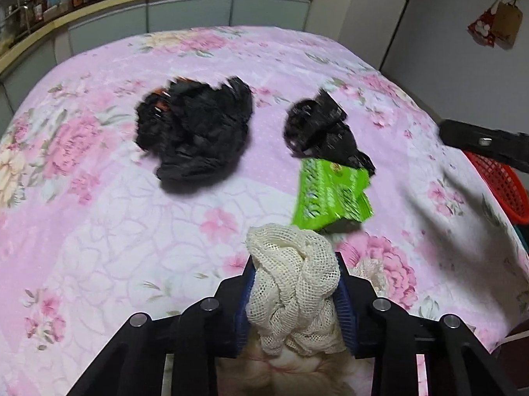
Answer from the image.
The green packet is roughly 0.048 metres across.
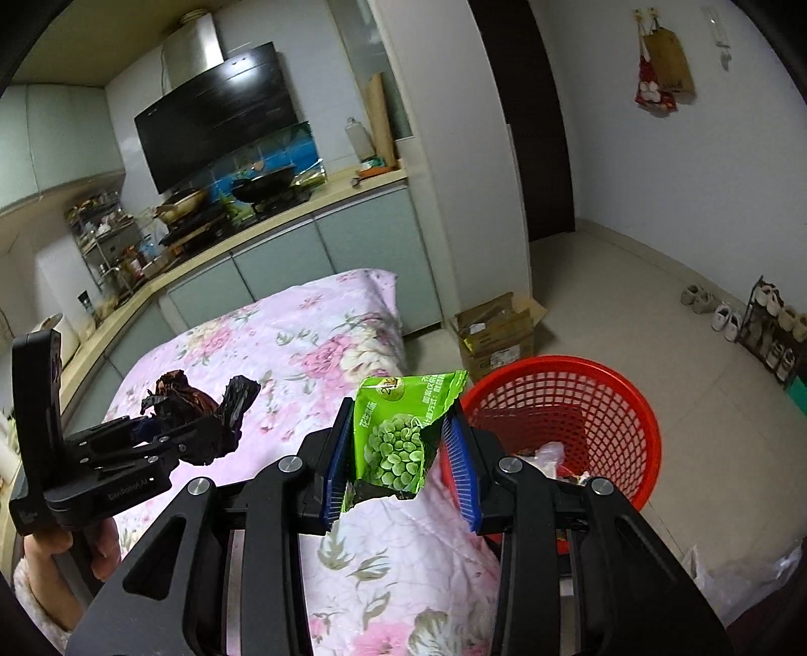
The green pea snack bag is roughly 0.031 metres across.
